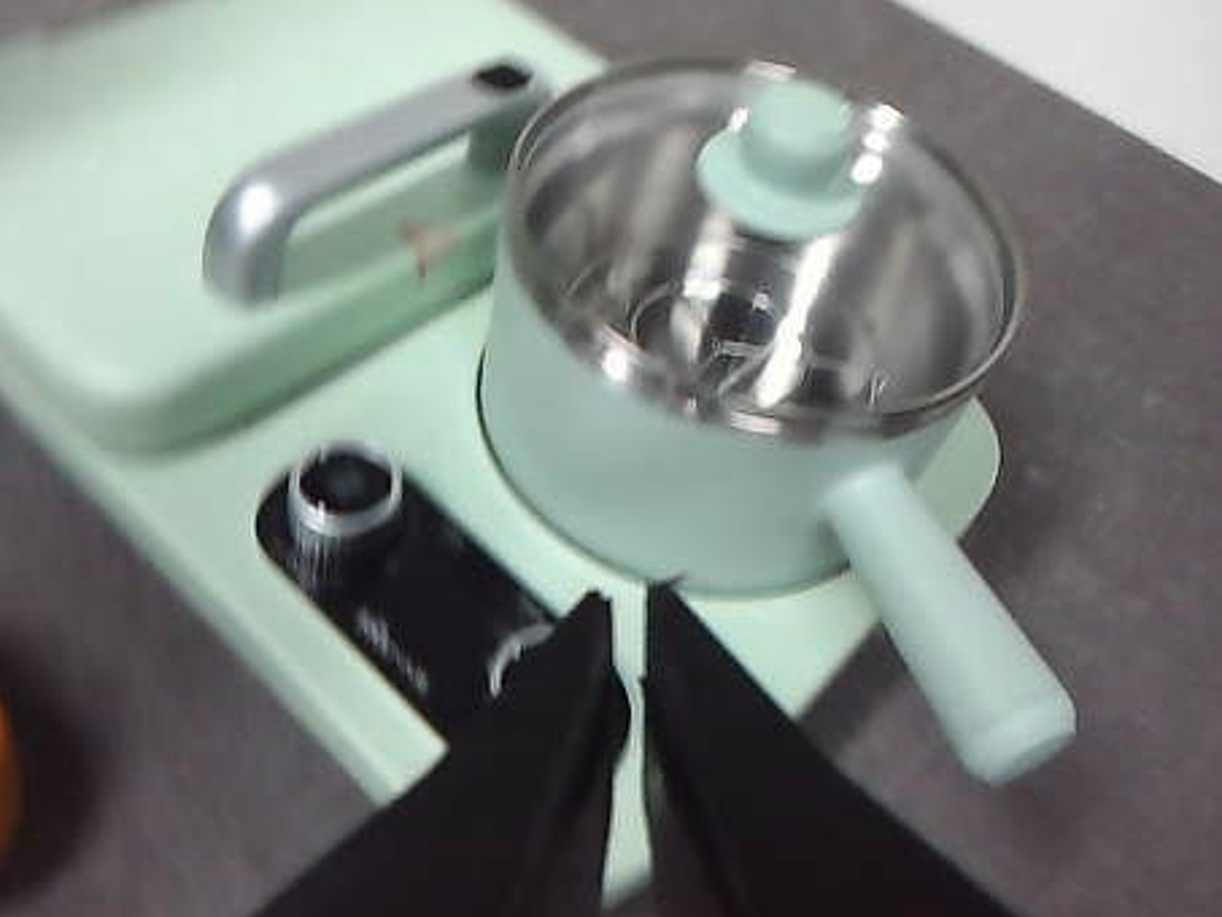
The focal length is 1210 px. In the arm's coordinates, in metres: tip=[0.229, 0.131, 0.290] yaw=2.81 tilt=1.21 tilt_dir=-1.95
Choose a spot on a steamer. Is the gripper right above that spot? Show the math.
Steamer: at (683, 465)
Where the gripper would land: below the picture
Offset right in the picture ≈ 0.036 m
Offset up in the picture ≈ 0.153 m
Picture right, in the arm's axes = (cos(yaw), sin(yaw)) = (cos(2.81), sin(2.81)) = (-0.946, 0.326)
Picture up, in the arm's axes = (-sin(yaw), cos(yaw)) = (-0.326, -0.946)
Move = offset right × picture right + offset up × picture up = 0.036 × (-0.946, 0.326) + 0.153 × (-0.326, -0.946) = (-0.084, -0.133) m
New position = tip + move = (0.229, 0.131) + (-0.084, -0.133) = (0.145, -0.002) m
Length of the move = √((-0.084)² + (-0.133)²) = 0.157 m
Lined up (within 0.02 m)? 0.157 ≥ 0.02, so no
